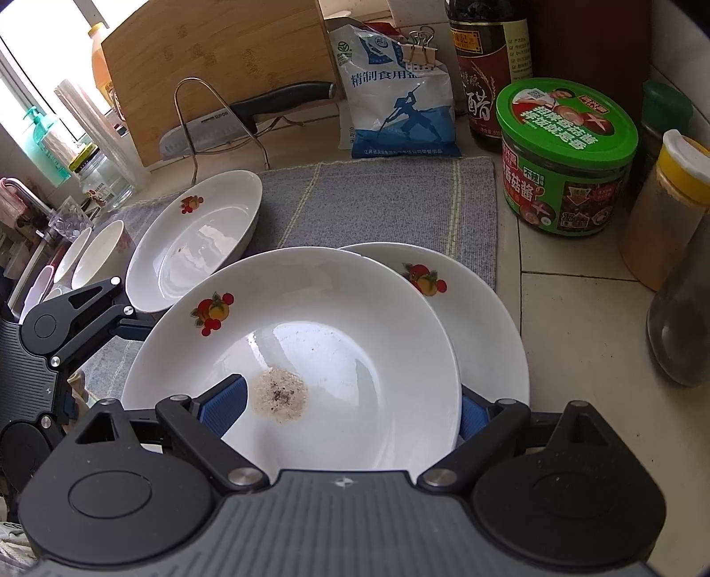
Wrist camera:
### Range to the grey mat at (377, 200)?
273 millimeters

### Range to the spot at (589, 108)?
146 millimeters

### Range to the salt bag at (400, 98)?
258 millimeters

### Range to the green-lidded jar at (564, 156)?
140 millimeters

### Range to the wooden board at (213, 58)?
299 millimeters

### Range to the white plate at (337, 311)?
168 millimeters

